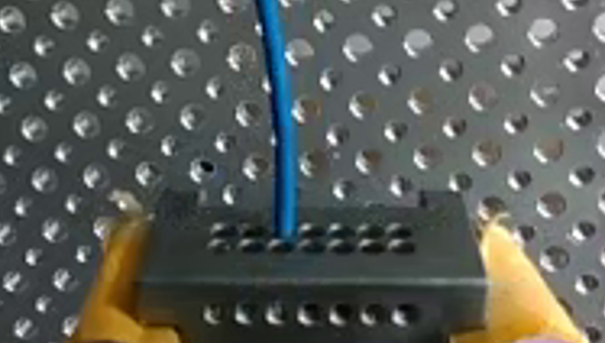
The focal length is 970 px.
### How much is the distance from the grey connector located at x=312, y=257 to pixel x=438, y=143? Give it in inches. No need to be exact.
The 3D distance between the grey connector located at x=312, y=257 and pixel x=438, y=143 comes to 9 inches.

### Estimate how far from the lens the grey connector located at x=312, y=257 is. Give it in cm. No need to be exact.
The distance from the camera to the grey connector located at x=312, y=257 is 12 centimetres.

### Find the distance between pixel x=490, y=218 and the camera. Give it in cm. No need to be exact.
Pixel x=490, y=218 lies at roughly 34 centimetres from the camera.

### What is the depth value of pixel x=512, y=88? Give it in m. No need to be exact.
Along the camera's viewing axis, pixel x=512, y=88 is 0.32 metres out.

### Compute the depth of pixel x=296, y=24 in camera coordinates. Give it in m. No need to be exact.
The z-distance from the camera to pixel x=296, y=24 is 0.32 metres.

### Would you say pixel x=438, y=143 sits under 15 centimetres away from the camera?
no

